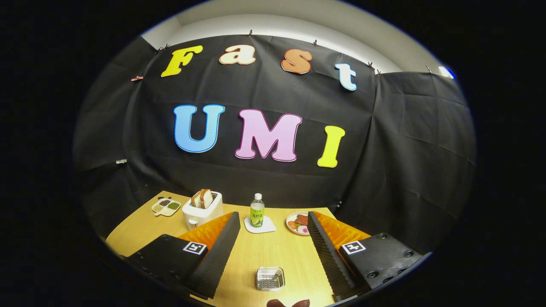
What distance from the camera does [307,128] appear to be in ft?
2.447

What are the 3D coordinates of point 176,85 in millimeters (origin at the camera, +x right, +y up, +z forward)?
(-604, 514, 558)

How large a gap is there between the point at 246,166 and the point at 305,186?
15.03 inches

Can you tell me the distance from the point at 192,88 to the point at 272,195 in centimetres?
87.0

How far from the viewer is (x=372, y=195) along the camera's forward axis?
816mm

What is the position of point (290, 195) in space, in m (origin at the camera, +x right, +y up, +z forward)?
(0.085, -0.254, 0.834)

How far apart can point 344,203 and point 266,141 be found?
824 mm

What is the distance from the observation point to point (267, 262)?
37.2cm

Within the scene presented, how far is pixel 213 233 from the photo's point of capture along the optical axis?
0.093 meters

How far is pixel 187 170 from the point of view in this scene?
2.336 feet

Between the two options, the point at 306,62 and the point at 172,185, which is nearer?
the point at 306,62

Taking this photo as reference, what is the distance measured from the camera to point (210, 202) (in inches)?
20.30

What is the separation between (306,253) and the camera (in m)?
0.421

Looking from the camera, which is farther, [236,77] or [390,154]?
[390,154]

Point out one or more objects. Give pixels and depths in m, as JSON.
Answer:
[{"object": "white coaster", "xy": [265, 227], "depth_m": 0.591}]

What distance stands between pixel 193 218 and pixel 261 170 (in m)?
0.463

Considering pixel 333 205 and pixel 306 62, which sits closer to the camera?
pixel 306 62

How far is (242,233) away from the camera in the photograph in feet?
1.785
